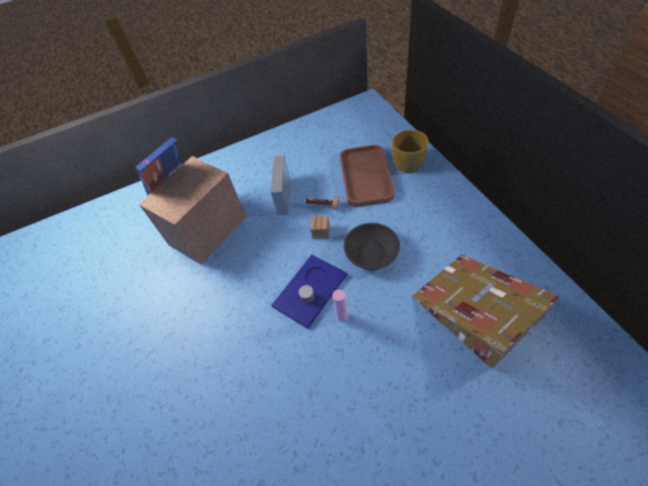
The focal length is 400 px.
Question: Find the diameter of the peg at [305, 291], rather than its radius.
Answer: 2.4 centimetres.

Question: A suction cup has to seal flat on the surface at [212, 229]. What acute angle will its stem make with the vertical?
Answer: 90°.

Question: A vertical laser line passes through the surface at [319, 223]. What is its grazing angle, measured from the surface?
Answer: 90°.

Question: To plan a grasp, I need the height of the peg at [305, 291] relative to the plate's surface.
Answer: 2.0 centimetres.

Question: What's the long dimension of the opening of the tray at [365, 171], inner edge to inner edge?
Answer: 15.5 centimetres.

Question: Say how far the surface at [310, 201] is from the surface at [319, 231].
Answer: 8.8 centimetres.

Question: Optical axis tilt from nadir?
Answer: 36°.

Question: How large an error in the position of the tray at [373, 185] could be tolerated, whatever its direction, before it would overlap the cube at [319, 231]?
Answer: 6.6 centimetres.

